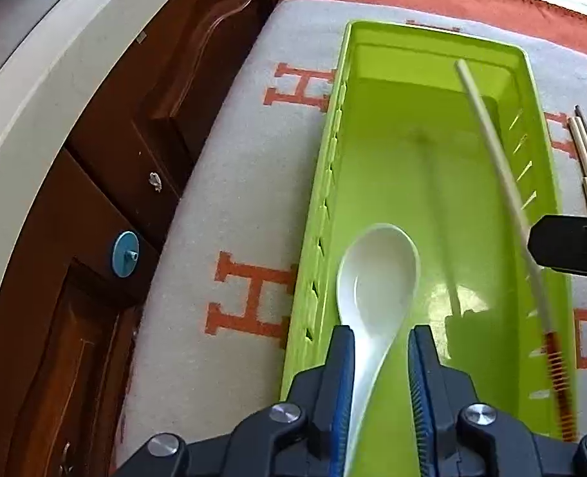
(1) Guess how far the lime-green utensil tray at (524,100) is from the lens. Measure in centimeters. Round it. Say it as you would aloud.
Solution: Twenty centimetres.
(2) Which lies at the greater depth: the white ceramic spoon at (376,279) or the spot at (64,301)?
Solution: The spot at (64,301).
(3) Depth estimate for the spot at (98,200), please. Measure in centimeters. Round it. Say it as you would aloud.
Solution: Twenty-five centimetres.
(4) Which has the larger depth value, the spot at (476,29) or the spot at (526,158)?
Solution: The spot at (476,29).
